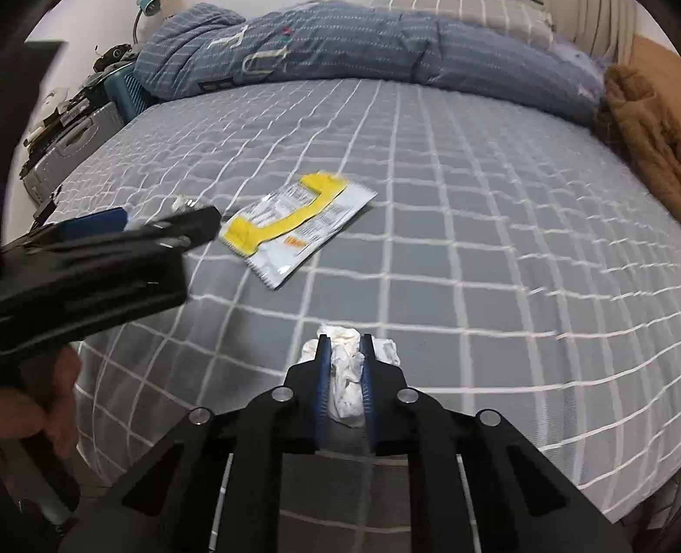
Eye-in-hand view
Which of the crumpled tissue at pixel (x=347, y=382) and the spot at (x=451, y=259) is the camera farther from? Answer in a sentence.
Comparing the spot at (x=451, y=259) and the crumpled tissue at pixel (x=347, y=382), the more distant object is the spot at (x=451, y=259).
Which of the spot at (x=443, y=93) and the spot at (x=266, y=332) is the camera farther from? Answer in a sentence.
Comparing the spot at (x=266, y=332) and the spot at (x=443, y=93), the more distant object is the spot at (x=443, y=93).
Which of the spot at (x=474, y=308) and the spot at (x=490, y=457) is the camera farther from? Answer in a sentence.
Comparing the spot at (x=490, y=457) and the spot at (x=474, y=308), the more distant object is the spot at (x=474, y=308).
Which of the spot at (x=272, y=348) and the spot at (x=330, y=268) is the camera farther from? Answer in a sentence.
Comparing the spot at (x=330, y=268) and the spot at (x=272, y=348), the more distant object is the spot at (x=330, y=268).
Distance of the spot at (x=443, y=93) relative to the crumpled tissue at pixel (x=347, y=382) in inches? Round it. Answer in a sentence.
The distance of the crumpled tissue at pixel (x=347, y=382) from the spot at (x=443, y=93) is about 27 in.
